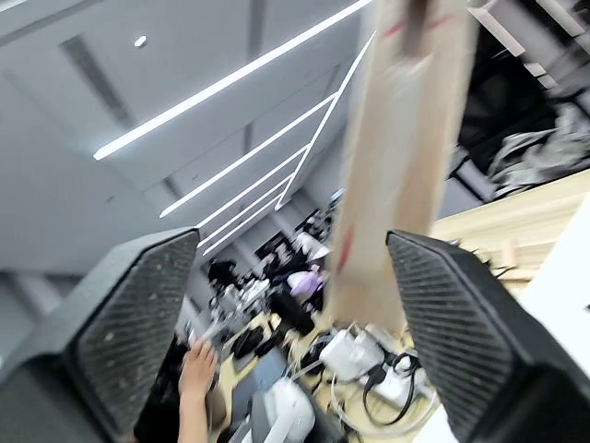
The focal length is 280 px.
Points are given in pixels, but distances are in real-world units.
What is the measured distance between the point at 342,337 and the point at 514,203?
66.7 centimetres

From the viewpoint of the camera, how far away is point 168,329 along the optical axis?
8.0 cm

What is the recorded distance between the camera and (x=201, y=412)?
68.0cm

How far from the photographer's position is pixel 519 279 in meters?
0.537

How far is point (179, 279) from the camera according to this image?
0.281 feet

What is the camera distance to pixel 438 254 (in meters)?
0.070

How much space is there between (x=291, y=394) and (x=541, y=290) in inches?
18.81

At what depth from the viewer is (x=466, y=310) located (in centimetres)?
5.9

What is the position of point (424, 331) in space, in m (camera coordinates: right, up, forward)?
(0.036, -0.028, 0.076)

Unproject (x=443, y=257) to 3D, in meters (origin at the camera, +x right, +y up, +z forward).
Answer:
(0.037, -0.007, 0.068)

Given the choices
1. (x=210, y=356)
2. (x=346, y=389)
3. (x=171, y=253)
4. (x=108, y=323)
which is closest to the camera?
(x=108, y=323)

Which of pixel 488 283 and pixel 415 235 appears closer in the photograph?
pixel 488 283

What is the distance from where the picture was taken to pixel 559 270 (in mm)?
476

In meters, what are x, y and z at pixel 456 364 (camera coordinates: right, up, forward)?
(0.037, -0.030, 0.063)

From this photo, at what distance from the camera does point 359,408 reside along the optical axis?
1.788ft

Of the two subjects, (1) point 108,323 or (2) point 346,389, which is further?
(2) point 346,389

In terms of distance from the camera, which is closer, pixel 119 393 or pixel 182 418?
pixel 119 393

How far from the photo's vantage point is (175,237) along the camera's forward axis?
8.5 cm

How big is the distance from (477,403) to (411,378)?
1.642 feet

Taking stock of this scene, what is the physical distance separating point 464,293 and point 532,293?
570 mm

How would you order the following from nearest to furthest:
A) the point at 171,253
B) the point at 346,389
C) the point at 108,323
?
the point at 108,323
the point at 171,253
the point at 346,389

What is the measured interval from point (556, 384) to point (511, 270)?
67.1cm
